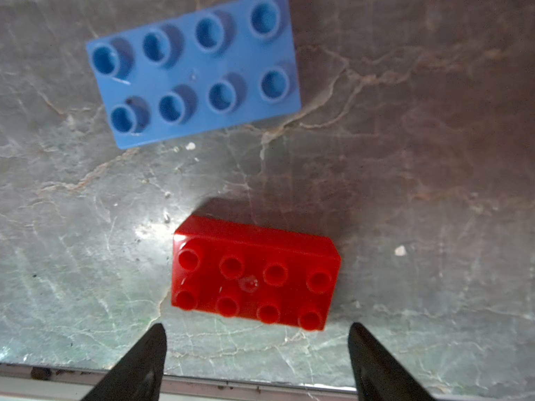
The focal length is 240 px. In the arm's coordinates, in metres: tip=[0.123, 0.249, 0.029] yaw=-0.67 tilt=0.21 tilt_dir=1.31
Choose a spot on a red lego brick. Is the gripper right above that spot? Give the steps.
Red lego brick: at (246, 271)
Spot straight below the gripper: (262, 302)
Error right in the picture: about -0.005 m
Error up in the picture: about 0.027 m
Picture right, in the arm's axes = (cos(yaw), sin(yaw)) = (cos(-0.67), sin(-0.67)) = (0.784, -0.621)
Picture up, in the arm's axes = (-sin(yaw), cos(yaw)) = (0.621, 0.784)
Move = error right * picture right + error up * picture up = -0.005 * (0.784, -0.621) + 0.027 * (0.621, 0.784) = (0.013, 0.024) m
Target = tip + move = (0.123, 0.249) + (0.013, 0.024) = (0.136, 0.273) m
Distance to move = sqrt(0.013^2 + 0.024^2) = 0.027 m
Lined up (within 0.02 m)? 0.027 >= 0.02, so no
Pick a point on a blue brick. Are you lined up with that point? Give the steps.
Blue brick: at (195, 73)
Spot straight below the gripper: (262, 302)
Error right in the picture: about -0.020 m
Error up in the picture: about 0.091 m
Picture right, in the arm's axes = (cos(yaw), sin(yaw)) = (cos(-0.67), sin(-0.67)) = (0.784, -0.621)
Picture up, in the arm's axes = (-sin(yaw), cos(yaw)) = (0.621, 0.784)
Move = error right * picture right + error up * picture up = -0.020 * (0.784, -0.621) + 0.091 * (0.621, 0.784) = (0.041, 0.084) m
Target = tip + move = (0.123, 0.249) + (0.041, 0.084) = (0.164, 0.333) m
Distance to move = sqrt(0.041^2 + 0.084^2) = 0.093 m
Lined up (within 0.02 m)? 0.093 >= 0.02, so no
